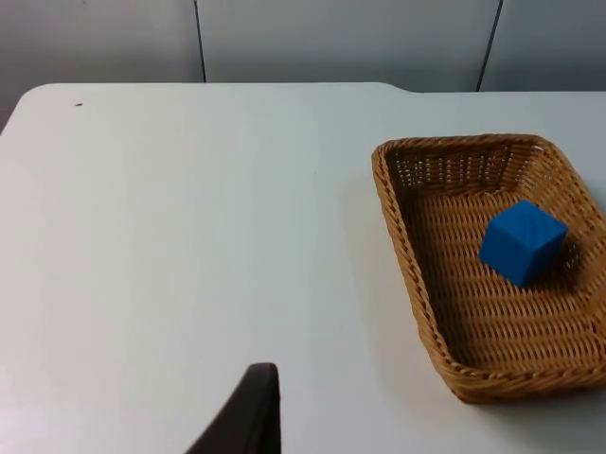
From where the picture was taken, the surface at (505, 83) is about 872 mm away.
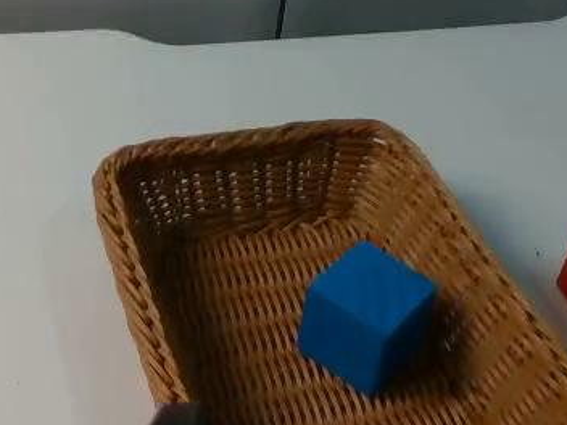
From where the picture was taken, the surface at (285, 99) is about 740 mm away.
